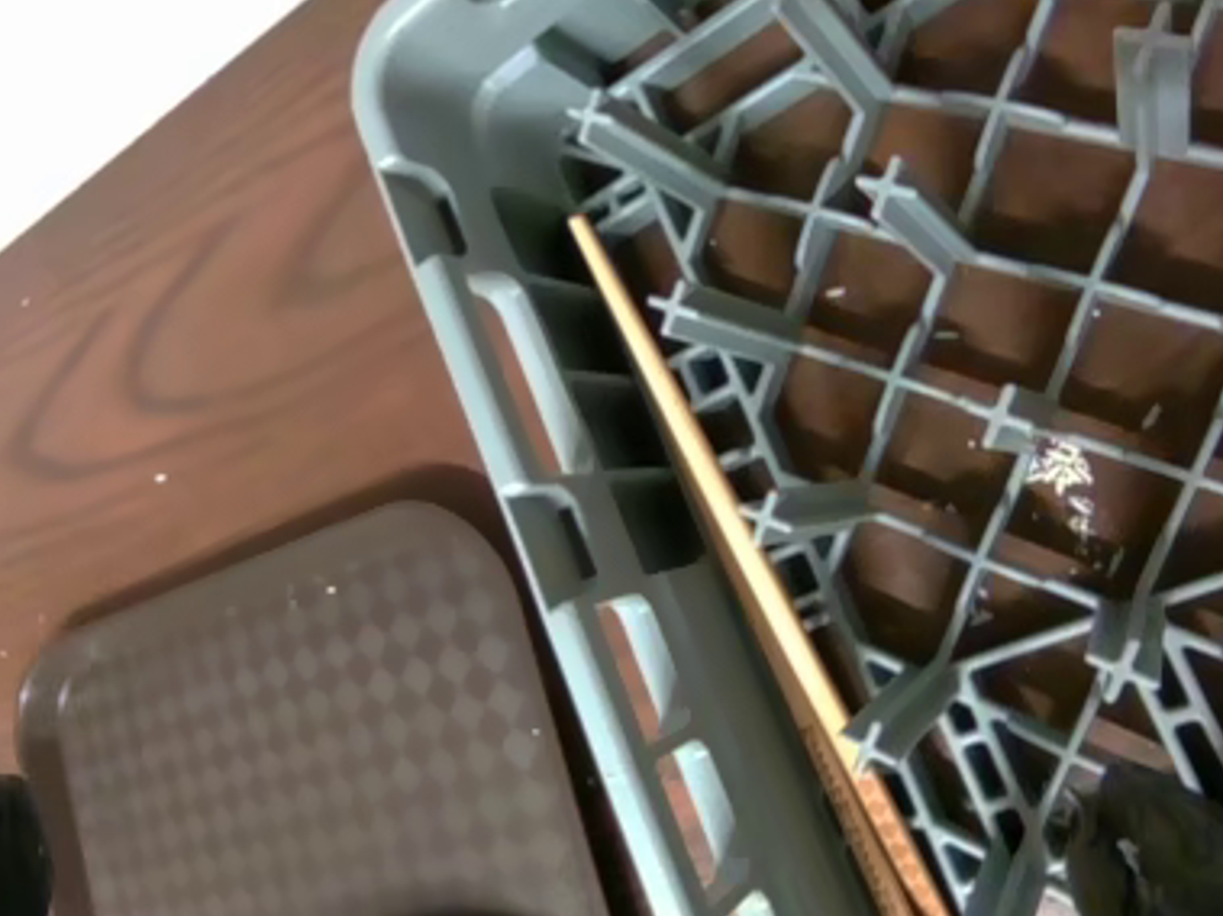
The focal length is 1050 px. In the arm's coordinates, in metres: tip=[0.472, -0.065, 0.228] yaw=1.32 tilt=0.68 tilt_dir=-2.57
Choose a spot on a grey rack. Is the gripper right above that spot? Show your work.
Grey rack: pixel (537, 46)
Where the gripper would land: (963, 616)
Error right in the image ≈ -0.109 m
Error up in the image ≈ 0.163 m
Image right, in the arm's axes = (cos(yaw), sin(yaw)) = (cos(1.32), sin(1.32)) = (0.248, 0.969)
Image up, in the arm's axes = (-sin(yaw), cos(yaw)) = (-0.969, 0.248)
Move = error right × image right + error up × image up = -0.109 × (0.248, 0.969) + 0.163 × (-0.969, 0.248) = (-0.185, -0.065) m
New position = tip + move = (0.472, -0.065) + (-0.185, -0.065) = (0.287, -0.130) m
Distance to move = √((-0.185)² + (-0.065)²) = 0.196 m
Lined up (within 0.02 m)? 0.196 ≥ 0.02, so no
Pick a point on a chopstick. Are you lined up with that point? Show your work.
Chopstick: pixel (872, 827)
Where the gripper would land: (963, 616)
Error right in the image ≈ -0.023 m
Error up in the image ≈ -0.060 m
Image right, in the arm's axes = (cos(yaw), sin(yaw)) = (cos(1.32), sin(1.32)) = (0.248, 0.969)
Image up, in the arm's axes = (-sin(yaw), cos(yaw)) = (-0.969, 0.248)
Move = error right × image right + error up × image up = -0.023 × (0.248, 0.969) + (-0.060) × (-0.969, 0.248) = (0.052, -0.037) m
New position = tip + move = (0.472, -0.065) + (0.052, -0.037) = (0.524, -0.102) m
Distance to move = √(0.052² + (-0.037)²) = 0.064 m
Lined up (within 0.02 m)? 0.064 ≥ 0.02, so no
